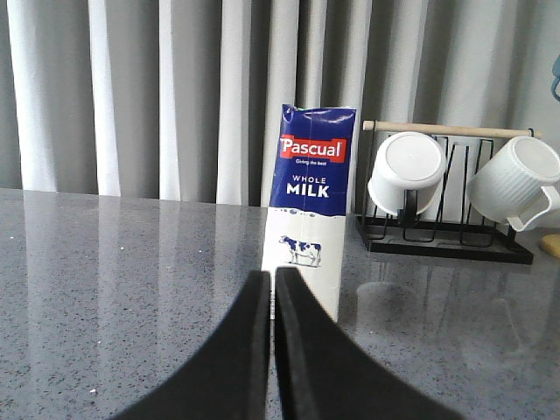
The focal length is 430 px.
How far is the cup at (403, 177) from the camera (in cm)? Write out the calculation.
Real span ≈ 11.8 cm
Endpoints: (388, 214), (422, 134)
Span in the image = √((422 − 388)² + (214 − 134)²) = 87 px
Distance from the camera = focal length × real span ÷ span in the image = 430 × 11.8 ÷ 87 = 58.3 cm
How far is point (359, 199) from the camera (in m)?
0.805
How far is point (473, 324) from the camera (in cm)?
42.9
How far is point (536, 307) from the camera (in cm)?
47.3
